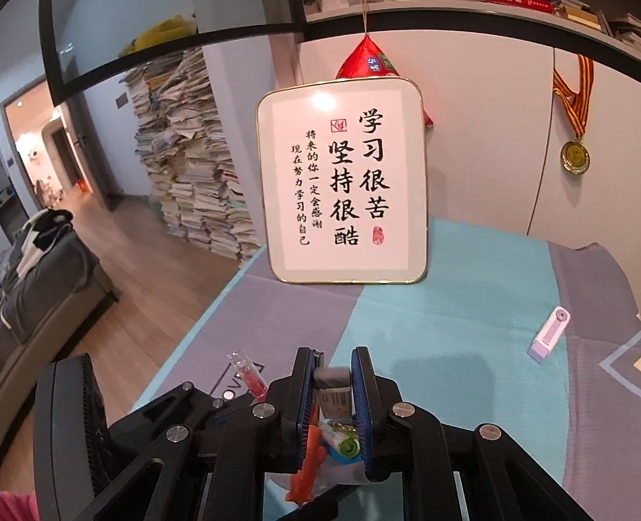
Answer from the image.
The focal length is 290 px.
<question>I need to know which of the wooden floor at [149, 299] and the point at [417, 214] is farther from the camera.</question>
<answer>wooden floor at [149, 299]</answer>
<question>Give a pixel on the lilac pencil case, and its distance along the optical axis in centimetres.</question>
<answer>not in frame</answer>
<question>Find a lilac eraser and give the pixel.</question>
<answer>[548, 334]</answer>
